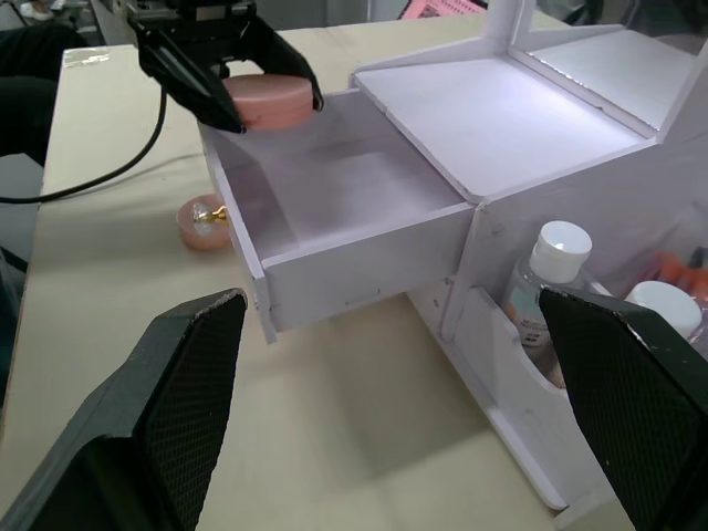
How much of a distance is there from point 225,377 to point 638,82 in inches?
12.71

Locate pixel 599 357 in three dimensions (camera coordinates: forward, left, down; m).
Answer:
(0.078, -0.044, 0.017)

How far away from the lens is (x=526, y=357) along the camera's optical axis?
211mm

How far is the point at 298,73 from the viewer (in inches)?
9.73

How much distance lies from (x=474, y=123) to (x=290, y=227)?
0.121 m

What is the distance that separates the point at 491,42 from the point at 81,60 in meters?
0.553

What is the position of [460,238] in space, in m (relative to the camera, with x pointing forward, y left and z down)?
(0.215, -0.052, -0.012)

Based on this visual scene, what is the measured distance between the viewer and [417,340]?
284 millimetres

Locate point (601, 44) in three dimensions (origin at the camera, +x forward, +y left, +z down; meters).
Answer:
(0.334, -0.192, -0.170)

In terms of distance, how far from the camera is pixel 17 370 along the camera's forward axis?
260 millimetres

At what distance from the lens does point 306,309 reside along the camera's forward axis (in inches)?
7.90

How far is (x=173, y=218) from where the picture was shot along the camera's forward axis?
14.19 inches

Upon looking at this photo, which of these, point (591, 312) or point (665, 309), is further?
point (665, 309)

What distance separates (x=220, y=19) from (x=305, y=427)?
0.239 metres

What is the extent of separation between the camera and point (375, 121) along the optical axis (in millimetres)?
307

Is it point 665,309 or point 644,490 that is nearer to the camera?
point 644,490

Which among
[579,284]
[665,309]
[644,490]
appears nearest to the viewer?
[644,490]

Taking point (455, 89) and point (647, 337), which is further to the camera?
point (455, 89)

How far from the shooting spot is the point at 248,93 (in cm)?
21.9

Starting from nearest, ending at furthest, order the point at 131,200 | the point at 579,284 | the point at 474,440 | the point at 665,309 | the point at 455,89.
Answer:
1. the point at 665,309
2. the point at 579,284
3. the point at 474,440
4. the point at 455,89
5. the point at 131,200

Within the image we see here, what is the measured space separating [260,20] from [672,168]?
0.252 metres

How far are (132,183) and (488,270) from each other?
1.076 feet

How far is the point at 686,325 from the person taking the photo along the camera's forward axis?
0.155 meters
